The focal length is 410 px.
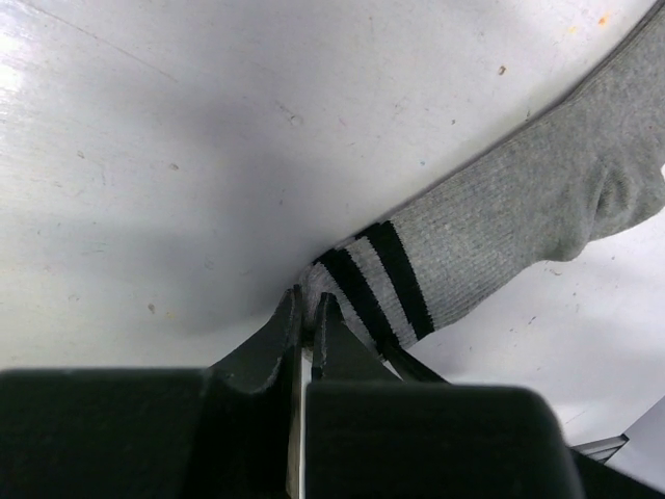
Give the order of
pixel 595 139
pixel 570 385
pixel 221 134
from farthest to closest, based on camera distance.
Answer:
pixel 570 385 → pixel 595 139 → pixel 221 134

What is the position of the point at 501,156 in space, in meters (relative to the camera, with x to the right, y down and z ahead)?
(0.066, -0.037, 0.157)

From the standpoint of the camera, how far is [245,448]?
0.167ft

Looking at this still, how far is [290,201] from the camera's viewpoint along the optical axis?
13.3 cm

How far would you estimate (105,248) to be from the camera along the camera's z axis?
0.117m

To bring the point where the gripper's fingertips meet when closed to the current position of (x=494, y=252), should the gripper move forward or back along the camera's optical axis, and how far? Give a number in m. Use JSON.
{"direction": "forward", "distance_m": 0.033}

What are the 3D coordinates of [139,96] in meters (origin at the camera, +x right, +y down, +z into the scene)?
(-0.047, -0.038, 0.098)

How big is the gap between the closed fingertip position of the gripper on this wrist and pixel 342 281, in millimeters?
15

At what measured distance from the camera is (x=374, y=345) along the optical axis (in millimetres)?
185

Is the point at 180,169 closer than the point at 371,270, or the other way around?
the point at 180,169

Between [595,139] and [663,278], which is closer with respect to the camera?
[595,139]

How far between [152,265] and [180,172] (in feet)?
0.107

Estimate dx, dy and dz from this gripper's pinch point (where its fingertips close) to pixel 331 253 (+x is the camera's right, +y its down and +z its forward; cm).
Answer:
(0.6, -1.7, 0.2)

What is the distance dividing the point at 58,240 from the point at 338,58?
92 mm

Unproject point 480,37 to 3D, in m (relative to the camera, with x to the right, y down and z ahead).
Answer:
(0.047, -0.067, 0.127)

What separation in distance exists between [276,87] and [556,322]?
9.78 inches

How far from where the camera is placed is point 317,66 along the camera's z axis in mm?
111

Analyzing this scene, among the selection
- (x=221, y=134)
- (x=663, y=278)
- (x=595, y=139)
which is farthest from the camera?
(x=663, y=278)

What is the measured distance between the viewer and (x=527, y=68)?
0.140m

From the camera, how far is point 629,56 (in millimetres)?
156

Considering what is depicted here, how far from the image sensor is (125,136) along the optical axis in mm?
102

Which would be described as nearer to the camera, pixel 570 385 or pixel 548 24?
pixel 548 24

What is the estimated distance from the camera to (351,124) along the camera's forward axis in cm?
12.6

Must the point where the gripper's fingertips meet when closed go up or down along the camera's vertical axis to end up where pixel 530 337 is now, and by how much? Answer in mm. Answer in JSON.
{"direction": "down", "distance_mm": 39}

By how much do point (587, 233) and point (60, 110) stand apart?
0.219 m

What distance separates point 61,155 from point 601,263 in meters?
0.278

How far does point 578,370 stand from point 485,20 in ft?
1.061
